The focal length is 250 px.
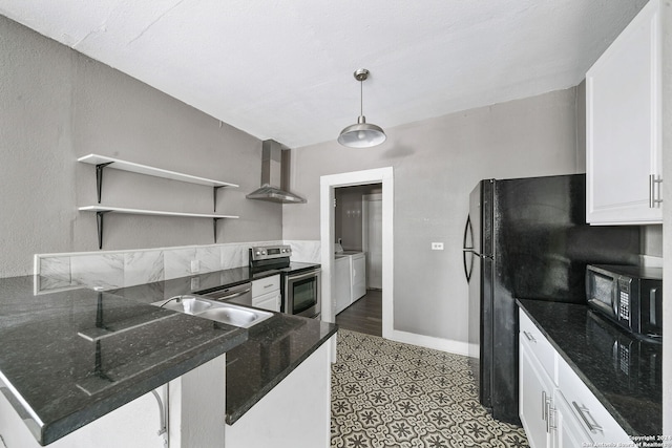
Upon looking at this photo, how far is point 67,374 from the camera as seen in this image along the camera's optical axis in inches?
16.8

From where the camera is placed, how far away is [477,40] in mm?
1666

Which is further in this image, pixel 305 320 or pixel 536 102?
pixel 536 102

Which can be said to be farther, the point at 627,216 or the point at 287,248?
the point at 287,248

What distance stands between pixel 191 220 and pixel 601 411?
116 inches

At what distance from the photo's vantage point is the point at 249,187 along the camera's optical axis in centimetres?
319

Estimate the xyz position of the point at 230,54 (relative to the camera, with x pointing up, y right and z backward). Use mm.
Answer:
(1216, -754, -1790)

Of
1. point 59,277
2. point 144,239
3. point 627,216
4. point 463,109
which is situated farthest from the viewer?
point 463,109

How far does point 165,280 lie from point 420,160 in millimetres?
2852

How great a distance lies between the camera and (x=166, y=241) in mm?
2312

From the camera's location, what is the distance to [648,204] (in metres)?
0.99

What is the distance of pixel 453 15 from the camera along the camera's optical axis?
1.48 m

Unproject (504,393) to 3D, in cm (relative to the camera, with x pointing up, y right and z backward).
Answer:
(-113, 112, -167)

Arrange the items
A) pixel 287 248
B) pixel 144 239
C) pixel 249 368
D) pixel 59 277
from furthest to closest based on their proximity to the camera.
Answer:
pixel 287 248 → pixel 144 239 → pixel 59 277 → pixel 249 368

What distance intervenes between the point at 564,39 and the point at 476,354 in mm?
2338

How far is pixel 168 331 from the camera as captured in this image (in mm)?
605

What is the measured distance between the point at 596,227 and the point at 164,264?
3.24m

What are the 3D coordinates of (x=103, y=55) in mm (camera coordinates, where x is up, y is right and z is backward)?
(1230, -1692, -1822)

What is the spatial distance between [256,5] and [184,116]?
58.4 inches

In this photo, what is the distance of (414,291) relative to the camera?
113 inches

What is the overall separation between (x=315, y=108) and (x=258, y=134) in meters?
1.03

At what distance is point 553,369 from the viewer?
1.13 meters

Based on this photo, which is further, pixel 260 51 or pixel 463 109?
pixel 463 109
